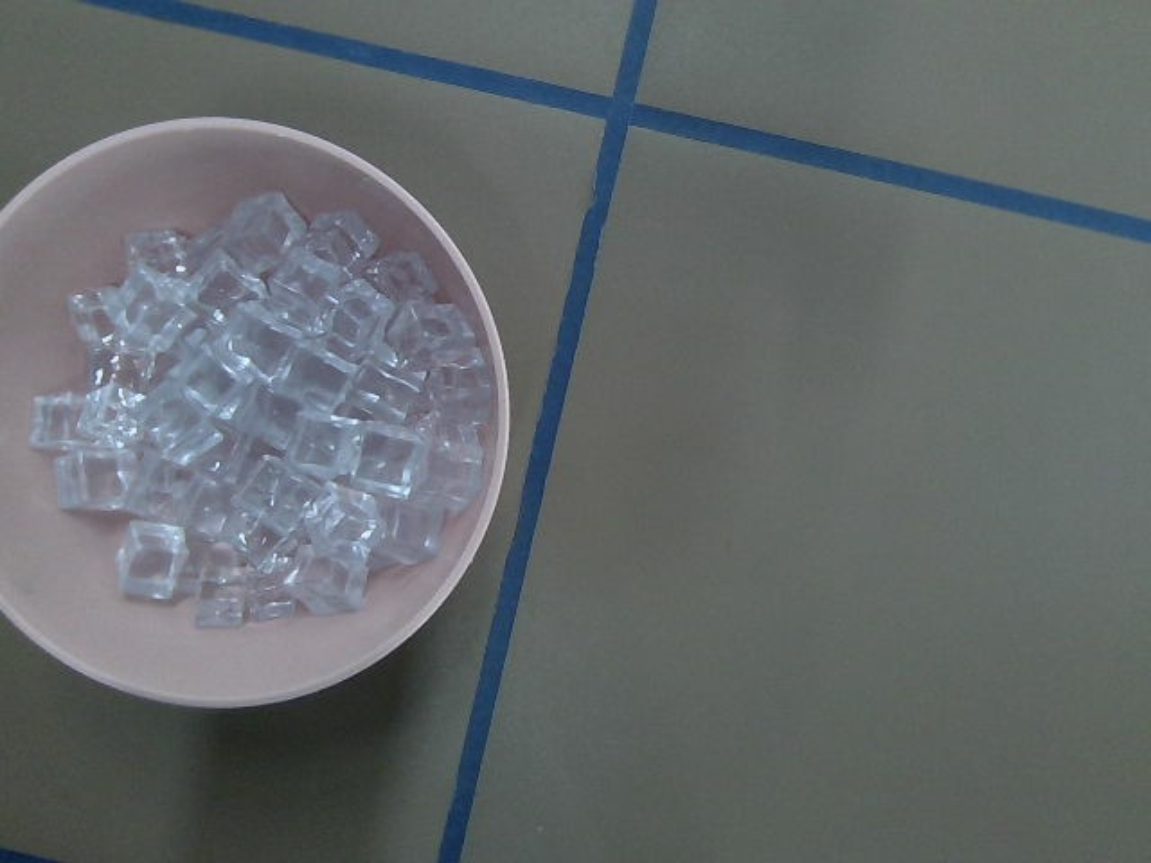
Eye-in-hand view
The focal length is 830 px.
Prompt: If the arm carries something sideways from the ice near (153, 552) to the blue tape grid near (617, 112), which direction does it move across the picture, right or left?
A) right
B) left
Response: A)

Prompt: If a printed copy of the photo were rotated by 180 degrees twice, where would the ice be, right or left?
A) left
B) right
Response: A)

Prompt: Which side of the pink bowl near (166, 175) do I nudge, left or right, so it ends up closer to the middle of the image?
A) left
B) right
Response: A)

